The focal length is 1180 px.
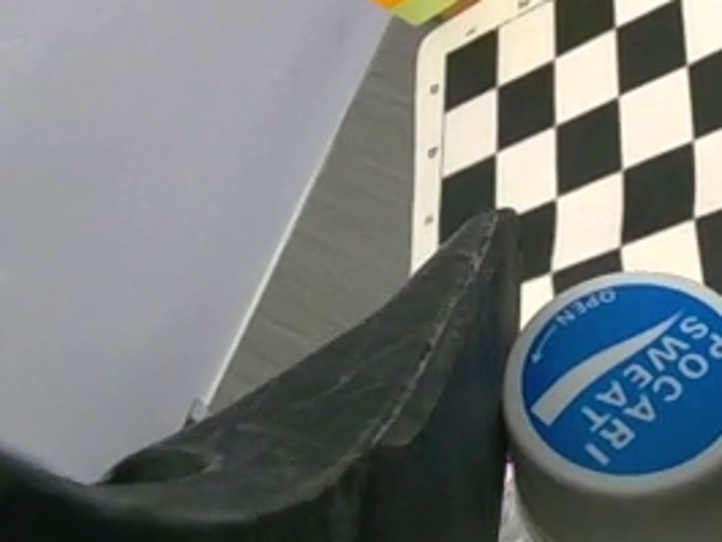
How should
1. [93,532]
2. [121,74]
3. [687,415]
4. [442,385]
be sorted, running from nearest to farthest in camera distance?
[93,532], [442,385], [687,415], [121,74]

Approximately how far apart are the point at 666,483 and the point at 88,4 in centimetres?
59.3

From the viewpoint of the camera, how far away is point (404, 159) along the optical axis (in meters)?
0.61

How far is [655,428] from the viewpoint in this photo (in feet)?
0.40

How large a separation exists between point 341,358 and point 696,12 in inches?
16.37

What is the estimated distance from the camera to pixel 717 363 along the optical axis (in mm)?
126

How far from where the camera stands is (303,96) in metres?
0.73

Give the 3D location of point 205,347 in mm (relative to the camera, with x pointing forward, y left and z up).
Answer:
(750, 86, -43)

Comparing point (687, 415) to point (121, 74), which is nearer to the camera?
point (687, 415)

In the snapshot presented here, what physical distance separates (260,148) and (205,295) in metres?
0.09

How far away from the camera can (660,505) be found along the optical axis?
0.12 m

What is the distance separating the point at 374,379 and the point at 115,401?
2.139 ft

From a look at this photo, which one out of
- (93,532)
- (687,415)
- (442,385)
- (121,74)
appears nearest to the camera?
(93,532)

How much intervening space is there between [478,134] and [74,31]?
23.3 centimetres

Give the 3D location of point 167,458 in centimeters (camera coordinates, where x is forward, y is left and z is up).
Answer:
(8.5, 1.2, -1.2)

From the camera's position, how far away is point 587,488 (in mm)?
123

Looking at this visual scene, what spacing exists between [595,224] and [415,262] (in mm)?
113

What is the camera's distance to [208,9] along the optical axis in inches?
27.30

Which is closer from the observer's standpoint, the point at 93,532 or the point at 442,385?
the point at 93,532

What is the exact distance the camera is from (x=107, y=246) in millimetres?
706

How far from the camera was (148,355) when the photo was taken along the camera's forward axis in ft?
2.41

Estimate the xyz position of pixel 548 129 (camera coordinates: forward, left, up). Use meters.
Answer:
(0.529, -0.084, 0.063)
